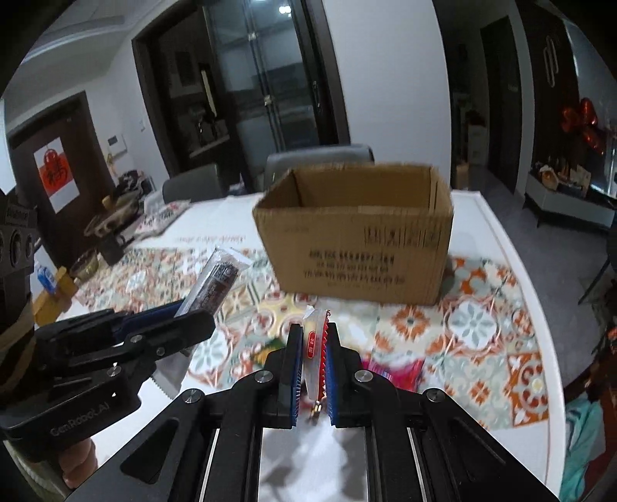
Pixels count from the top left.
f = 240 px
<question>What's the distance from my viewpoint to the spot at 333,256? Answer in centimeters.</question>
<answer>The spot at 333,256 sits about 28.5 centimeters away.</answer>
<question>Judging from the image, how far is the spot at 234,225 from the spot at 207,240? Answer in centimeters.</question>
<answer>~8.5 centimeters</answer>
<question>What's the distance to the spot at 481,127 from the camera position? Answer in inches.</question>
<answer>Roughly 85.9 inches.</answer>
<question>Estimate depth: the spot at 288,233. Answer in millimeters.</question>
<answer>It's about 282 millimeters away.</answer>
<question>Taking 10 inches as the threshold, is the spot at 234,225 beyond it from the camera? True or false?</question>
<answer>True.</answer>
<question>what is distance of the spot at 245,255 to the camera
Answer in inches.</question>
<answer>The spot at 245,255 sits about 19.1 inches away.</answer>
